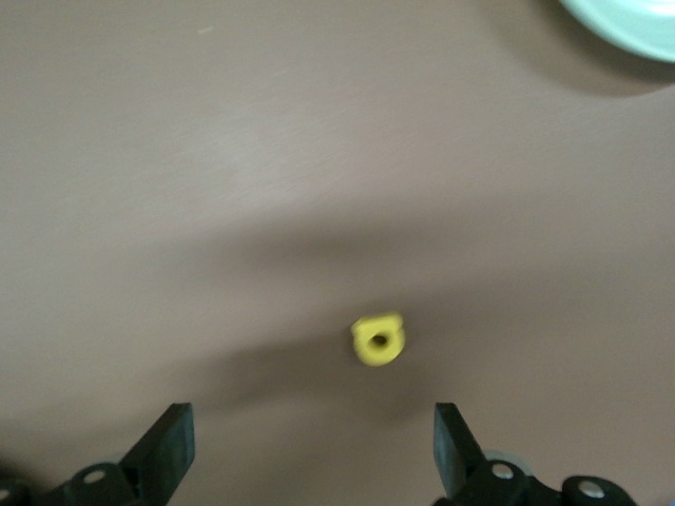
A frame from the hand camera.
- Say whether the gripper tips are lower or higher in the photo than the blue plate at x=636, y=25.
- lower
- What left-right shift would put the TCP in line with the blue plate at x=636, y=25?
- 0.158 m to the right
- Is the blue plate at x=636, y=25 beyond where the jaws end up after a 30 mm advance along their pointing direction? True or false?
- true
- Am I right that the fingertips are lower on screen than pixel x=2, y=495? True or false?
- false
